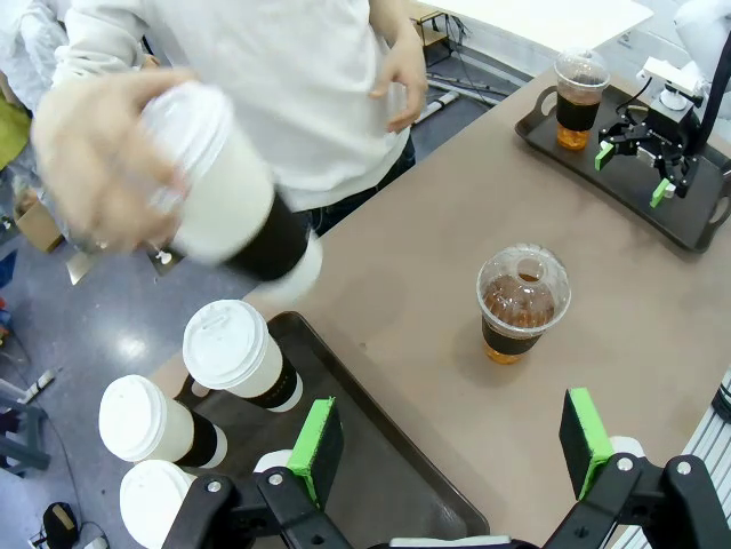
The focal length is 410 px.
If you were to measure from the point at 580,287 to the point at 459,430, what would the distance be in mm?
254

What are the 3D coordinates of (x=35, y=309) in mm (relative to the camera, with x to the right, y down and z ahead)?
(-2030, 176, 1976)

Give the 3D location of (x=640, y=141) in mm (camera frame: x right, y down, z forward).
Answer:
(369, -187, 449)

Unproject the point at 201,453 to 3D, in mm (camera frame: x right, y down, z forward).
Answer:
(-191, 202, 430)

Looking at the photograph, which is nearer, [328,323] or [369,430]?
[369,430]

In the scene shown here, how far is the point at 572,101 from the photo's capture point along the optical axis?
55.0cm

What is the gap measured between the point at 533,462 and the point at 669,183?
1.242 feet

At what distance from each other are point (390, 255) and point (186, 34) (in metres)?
0.414

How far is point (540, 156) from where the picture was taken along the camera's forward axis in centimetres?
64.1

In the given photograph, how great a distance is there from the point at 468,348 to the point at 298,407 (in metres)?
0.228

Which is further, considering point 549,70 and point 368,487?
point 549,70

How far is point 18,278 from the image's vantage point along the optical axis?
2.173 metres

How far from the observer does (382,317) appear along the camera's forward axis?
0.551m

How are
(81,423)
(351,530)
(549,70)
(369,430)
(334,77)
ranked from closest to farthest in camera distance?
(351,530), (369,430), (334,77), (549,70), (81,423)

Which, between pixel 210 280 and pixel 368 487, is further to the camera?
pixel 210 280

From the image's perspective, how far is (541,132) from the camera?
66.7cm

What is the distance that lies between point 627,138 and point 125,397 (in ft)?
2.214

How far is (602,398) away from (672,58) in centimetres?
202.7

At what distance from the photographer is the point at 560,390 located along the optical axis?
45.4cm

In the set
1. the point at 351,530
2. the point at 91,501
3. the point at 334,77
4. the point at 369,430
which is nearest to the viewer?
the point at 351,530

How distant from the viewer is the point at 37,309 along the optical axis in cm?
197.2

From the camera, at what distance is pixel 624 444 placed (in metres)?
0.096

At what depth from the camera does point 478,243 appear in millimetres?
579
